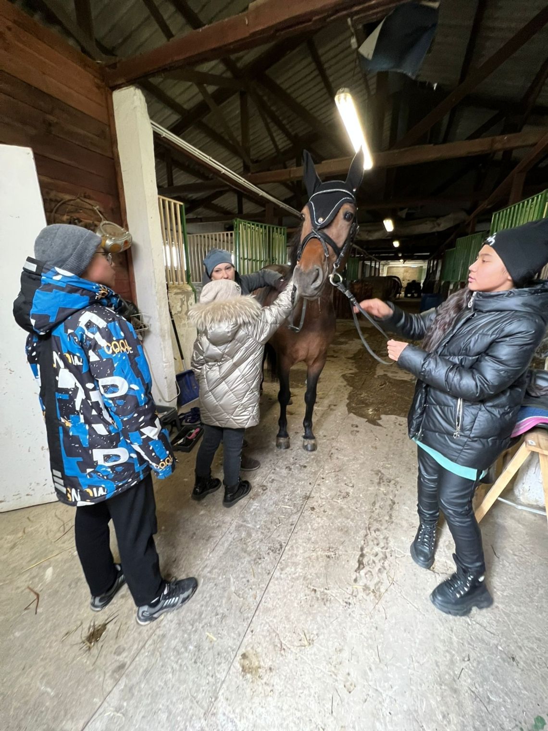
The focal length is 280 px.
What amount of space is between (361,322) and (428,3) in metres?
7.84

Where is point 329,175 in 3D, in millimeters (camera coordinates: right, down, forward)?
(1021, -3495, 5215)

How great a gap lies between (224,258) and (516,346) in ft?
5.17

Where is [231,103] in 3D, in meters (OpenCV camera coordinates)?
(-0.77, -4.73, 5.12)

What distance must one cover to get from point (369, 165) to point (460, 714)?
5526mm

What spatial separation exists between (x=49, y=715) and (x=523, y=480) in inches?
107

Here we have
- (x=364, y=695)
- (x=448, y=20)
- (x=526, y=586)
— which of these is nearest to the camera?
(x=364, y=695)

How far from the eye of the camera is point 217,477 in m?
2.28

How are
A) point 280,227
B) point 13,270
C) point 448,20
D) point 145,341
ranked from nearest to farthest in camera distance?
point 13,270 → point 145,341 → point 448,20 → point 280,227

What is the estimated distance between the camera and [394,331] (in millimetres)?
1595

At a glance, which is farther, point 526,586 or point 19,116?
point 19,116

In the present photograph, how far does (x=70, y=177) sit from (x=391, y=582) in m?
3.64

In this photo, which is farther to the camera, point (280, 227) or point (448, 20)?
point (280, 227)

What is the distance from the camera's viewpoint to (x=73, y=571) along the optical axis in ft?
5.05

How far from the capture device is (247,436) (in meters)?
2.92

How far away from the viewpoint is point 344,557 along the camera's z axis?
1.62 meters

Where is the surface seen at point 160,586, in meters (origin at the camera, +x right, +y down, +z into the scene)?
(-0.52, 1.02, 1.31)

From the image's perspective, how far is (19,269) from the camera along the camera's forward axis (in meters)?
1.75

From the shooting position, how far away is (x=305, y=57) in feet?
15.4

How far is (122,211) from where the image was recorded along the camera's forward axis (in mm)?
2805

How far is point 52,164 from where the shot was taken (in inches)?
86.4

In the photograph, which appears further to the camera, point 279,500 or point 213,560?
point 279,500

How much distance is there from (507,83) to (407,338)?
6493 millimetres
